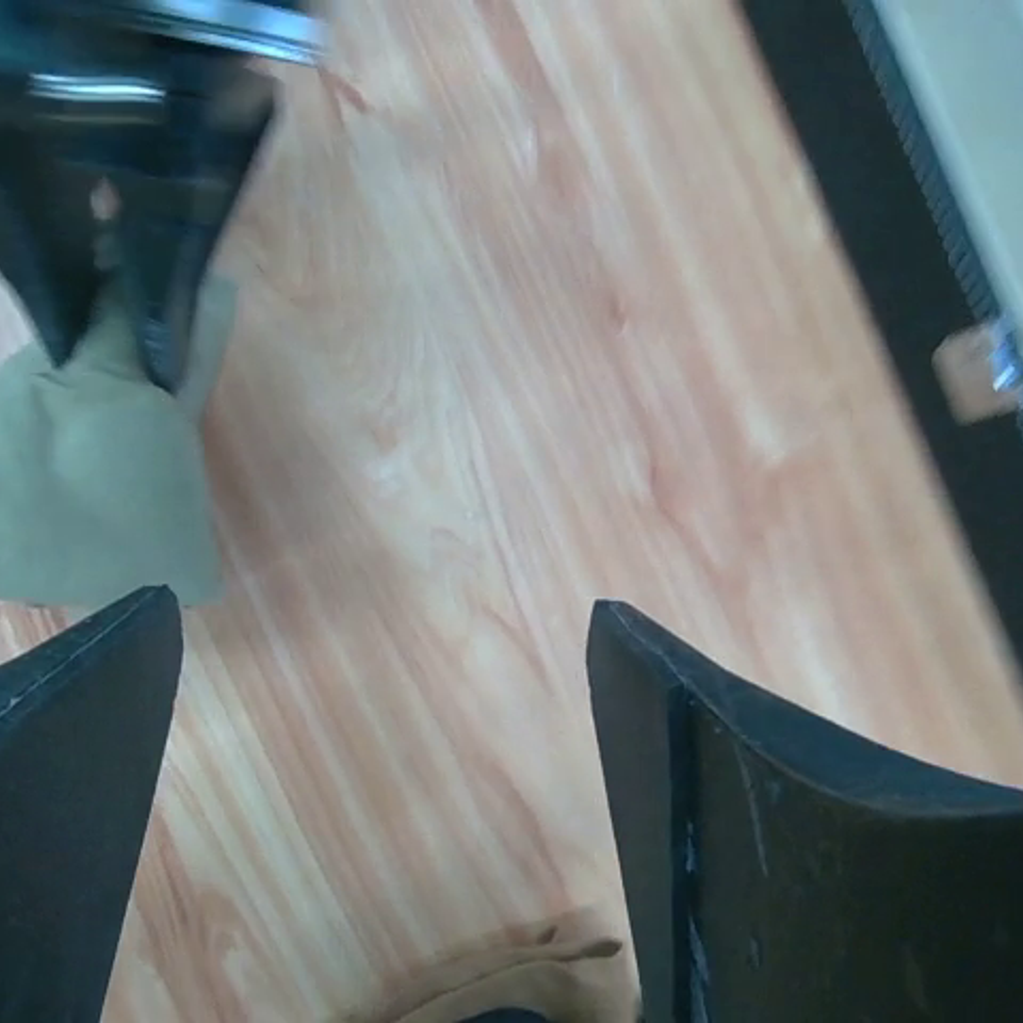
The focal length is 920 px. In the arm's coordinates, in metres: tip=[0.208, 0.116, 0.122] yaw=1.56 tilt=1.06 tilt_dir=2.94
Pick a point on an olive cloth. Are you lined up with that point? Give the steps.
Olive cloth: pixel (77, 506)
Spot straight below the gripper: (278, 630)
Offset right in the picture: about -0.051 m
Offset up in the picture: about 0.026 m
Picture right, in the arm's axes = (cos(yaw), sin(yaw)) = (cos(1.56), sin(1.56)) = (0.011, 1.000)
Picture up, in the arm's axes = (-sin(yaw), cos(yaw)) = (-1.000, 0.011)
Move = offset right * picture right + offset up * picture up = -0.051 * (0.011, 1.000) + 0.026 * (-1.000, 0.011) = (-0.027, -0.051) m
Target = tip + move = (0.208, 0.116) + (-0.027, -0.051) = (0.181, 0.065) m
Distance to move = sqrt((-0.027)^2 + (-0.051)^2) = 0.058 m
Lined up (within 0.02 m)? 0.058 >= 0.02, so no
